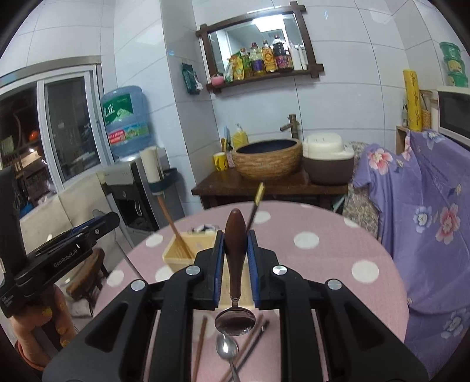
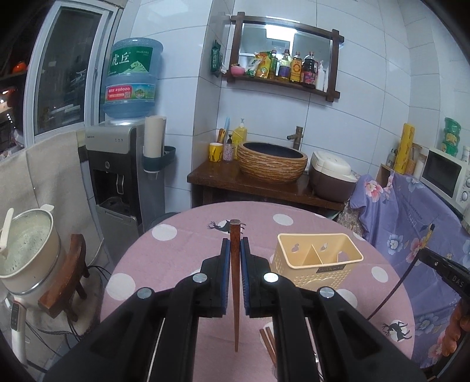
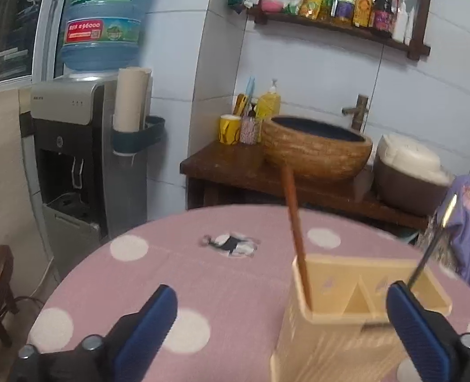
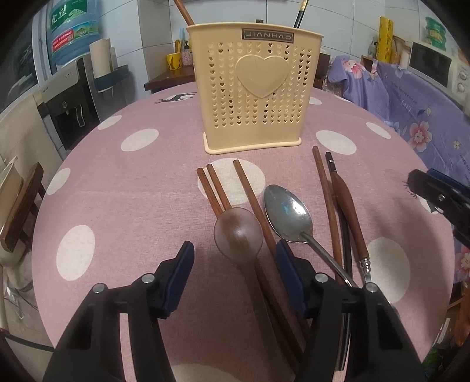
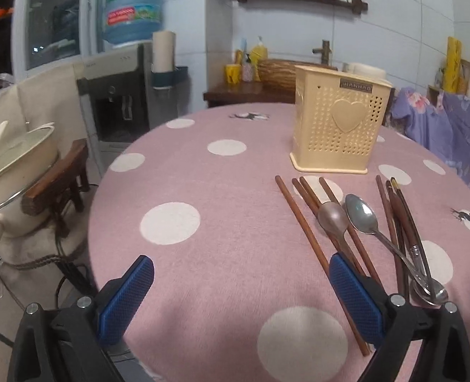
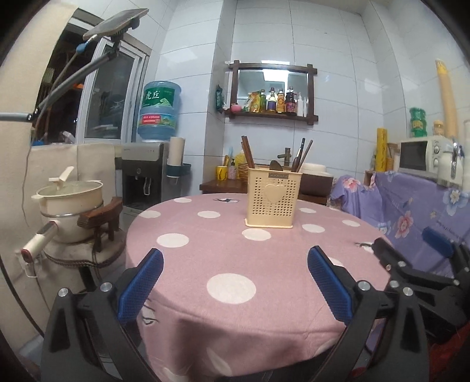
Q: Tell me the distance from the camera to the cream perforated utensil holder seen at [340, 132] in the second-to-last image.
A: 284 millimeters
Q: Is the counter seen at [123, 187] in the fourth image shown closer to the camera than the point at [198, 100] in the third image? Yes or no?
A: yes
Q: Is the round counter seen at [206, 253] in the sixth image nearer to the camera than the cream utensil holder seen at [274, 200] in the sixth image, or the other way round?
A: the round counter
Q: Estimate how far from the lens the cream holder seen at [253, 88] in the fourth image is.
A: 161 millimeters
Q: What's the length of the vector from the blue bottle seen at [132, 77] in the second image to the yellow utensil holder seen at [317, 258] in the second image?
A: 859 millimeters
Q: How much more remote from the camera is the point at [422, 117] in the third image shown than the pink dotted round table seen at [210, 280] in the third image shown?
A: 555 millimeters
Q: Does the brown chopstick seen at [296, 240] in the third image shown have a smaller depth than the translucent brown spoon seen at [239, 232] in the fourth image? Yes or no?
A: no
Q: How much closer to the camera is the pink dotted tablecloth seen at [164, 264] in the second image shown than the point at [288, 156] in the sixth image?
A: 978 millimeters
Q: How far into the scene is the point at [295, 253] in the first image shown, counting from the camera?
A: 418 millimeters
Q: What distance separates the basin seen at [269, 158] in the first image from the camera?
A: 788 millimeters
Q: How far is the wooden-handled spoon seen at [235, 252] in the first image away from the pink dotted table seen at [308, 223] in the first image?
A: 465 millimeters
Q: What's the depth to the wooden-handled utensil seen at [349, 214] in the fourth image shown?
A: 140 millimeters
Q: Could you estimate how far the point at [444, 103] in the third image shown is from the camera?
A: 894 millimeters
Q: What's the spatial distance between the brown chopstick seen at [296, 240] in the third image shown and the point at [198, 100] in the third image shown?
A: 760 millimeters
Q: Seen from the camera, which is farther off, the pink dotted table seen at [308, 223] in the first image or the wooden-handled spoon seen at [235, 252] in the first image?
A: the pink dotted table
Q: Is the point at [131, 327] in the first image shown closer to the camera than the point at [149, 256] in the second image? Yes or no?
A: yes
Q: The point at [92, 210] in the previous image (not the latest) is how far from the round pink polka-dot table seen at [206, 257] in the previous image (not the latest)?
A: 180 millimeters
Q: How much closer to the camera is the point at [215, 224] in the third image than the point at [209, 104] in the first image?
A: 612 millimeters
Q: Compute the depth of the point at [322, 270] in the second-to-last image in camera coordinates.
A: 183 millimeters
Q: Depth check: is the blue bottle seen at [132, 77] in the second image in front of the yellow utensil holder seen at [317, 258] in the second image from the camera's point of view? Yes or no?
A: no
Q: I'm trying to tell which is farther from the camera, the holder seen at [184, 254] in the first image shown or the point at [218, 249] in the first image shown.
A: the holder seen at [184, 254] in the first image shown
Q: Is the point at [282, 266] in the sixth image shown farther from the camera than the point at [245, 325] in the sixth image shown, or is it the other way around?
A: the point at [282, 266] in the sixth image shown
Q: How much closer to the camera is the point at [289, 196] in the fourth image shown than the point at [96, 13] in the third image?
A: 416 millimeters
